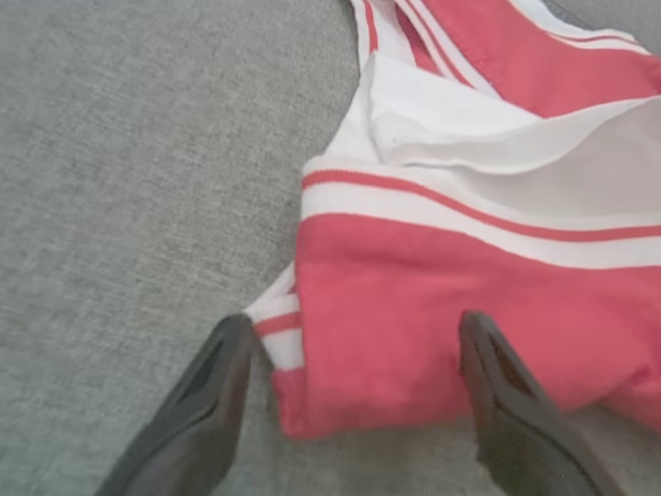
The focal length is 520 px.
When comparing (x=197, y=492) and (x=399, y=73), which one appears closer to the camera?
(x=197, y=492)

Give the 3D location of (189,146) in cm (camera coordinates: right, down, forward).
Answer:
(-3.4, -2.4, 13.1)

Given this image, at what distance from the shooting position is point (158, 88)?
0.138 meters

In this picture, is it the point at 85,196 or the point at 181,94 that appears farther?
the point at 181,94

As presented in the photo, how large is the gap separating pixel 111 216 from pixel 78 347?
0.030m

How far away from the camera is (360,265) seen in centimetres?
11.9

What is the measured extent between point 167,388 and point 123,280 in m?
0.024

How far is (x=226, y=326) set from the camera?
3.86 inches

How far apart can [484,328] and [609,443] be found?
6.3cm

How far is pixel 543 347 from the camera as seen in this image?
0.118 metres

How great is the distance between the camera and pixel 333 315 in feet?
0.357

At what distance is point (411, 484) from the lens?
0.104 meters

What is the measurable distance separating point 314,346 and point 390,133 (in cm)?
7.3

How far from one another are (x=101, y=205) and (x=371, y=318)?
62 millimetres

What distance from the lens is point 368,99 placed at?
0.523 feet

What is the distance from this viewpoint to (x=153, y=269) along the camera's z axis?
109mm

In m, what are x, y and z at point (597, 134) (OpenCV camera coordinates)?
(0.077, -0.033, 0.148)

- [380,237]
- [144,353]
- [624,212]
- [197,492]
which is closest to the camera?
[197,492]

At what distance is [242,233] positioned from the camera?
0.400ft

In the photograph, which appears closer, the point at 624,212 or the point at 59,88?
the point at 59,88

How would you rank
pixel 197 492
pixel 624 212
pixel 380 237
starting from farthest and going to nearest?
pixel 624 212
pixel 380 237
pixel 197 492

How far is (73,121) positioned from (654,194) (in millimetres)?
167

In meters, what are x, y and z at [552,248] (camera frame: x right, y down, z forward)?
(0.062, 0.000, 0.142)
